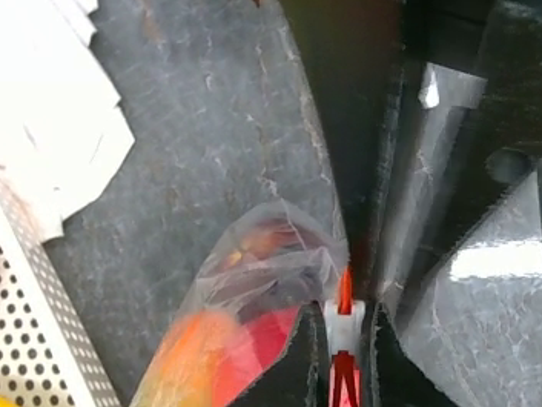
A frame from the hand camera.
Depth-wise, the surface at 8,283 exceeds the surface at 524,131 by 0.346m.
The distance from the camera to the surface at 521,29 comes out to 0.076m.
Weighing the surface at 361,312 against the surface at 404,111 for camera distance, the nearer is the surface at 404,111.
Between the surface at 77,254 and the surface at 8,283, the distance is 0.051m.
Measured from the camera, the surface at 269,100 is 0.441m away.
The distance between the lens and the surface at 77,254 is 0.442m.
